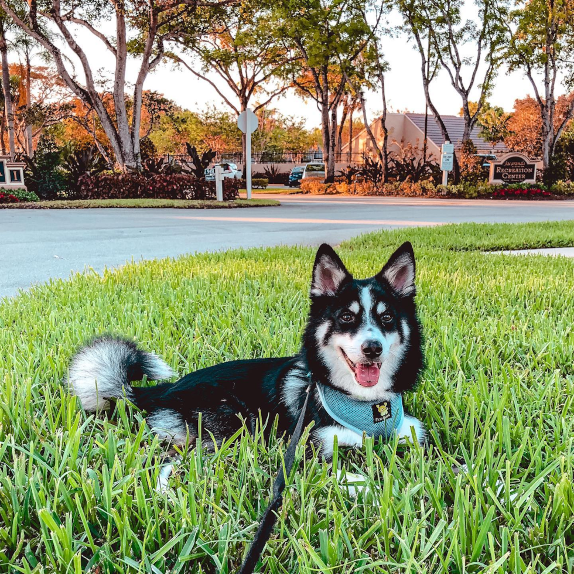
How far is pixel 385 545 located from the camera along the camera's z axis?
59.1 inches

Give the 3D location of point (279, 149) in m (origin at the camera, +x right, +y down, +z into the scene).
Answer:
(-0.90, -16.89, 65.06)

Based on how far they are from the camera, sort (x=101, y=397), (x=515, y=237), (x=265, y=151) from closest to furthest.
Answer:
(x=101, y=397), (x=515, y=237), (x=265, y=151)

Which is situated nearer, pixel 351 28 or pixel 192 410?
pixel 192 410

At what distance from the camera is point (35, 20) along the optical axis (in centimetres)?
2052

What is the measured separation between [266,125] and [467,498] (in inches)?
2973

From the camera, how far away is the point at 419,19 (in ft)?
82.1

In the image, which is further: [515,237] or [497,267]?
[515,237]

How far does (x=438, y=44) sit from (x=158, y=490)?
92.4 ft

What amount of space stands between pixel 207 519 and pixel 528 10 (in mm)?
29132

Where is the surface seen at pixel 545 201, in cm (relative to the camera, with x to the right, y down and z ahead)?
(1091, -360, 2238)

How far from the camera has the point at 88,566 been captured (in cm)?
146

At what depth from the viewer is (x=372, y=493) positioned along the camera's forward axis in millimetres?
1748

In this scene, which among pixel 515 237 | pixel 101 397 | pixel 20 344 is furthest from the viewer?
pixel 515 237

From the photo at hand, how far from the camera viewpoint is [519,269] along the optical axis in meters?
5.95

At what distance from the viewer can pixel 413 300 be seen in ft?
7.85

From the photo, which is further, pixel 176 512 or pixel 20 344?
pixel 20 344

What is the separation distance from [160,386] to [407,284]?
1.26 metres

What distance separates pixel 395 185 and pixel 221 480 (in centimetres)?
2643

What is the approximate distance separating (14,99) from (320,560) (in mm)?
47670

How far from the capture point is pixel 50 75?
44750 mm

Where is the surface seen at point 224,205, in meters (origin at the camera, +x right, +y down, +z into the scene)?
(-2.19, -2.85, 18.59)

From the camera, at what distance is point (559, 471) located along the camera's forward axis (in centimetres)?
195
